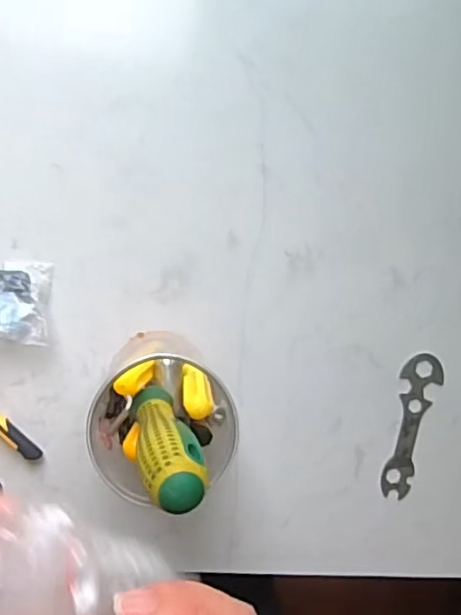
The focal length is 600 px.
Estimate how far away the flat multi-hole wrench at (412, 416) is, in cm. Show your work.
Opposite edges: (429, 353), (383, 496)
Real size across the line of sight ≈ 13.2 cm
Apparent size = √((429 - 383)² + (496 - 353)²) = 150 px
Depth = focal length × real size / apparent size = 600 × 13.2 / 150 = 52.8 cm
